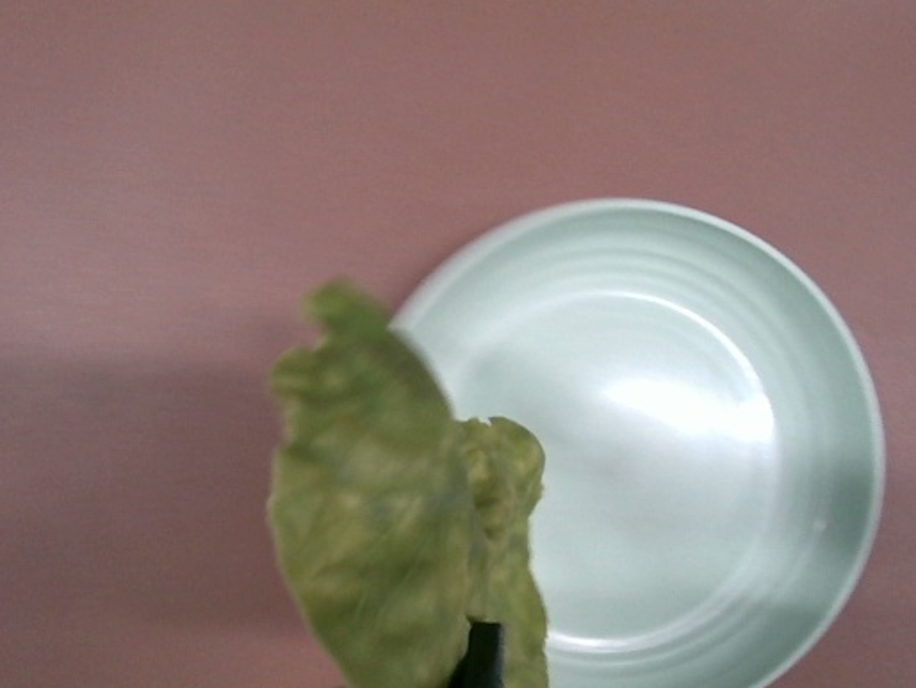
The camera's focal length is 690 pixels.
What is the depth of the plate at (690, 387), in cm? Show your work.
Physical size ≈ 19.3 cm
Opposite edges: (570, 203), (773, 679)
Apparent size = √((773 − 570)² + (679 − 203)²) = 517 px
Depth = focal length × physical size / apparent size = 690 × 19.3 / 517 = 25.8 cm
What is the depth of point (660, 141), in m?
0.263
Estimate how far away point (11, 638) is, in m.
0.246
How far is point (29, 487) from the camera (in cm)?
24.5
